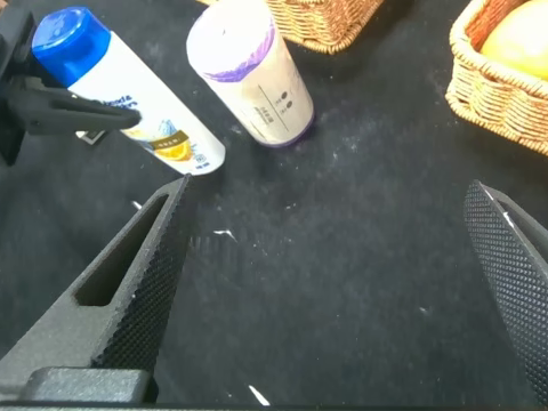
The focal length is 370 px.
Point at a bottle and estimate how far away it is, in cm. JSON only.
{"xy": [240, 58], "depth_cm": 23.9}
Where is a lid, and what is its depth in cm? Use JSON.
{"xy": [232, 33], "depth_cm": 24.5}
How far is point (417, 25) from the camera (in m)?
0.337
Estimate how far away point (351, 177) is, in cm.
30.8
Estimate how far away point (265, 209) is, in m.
0.323
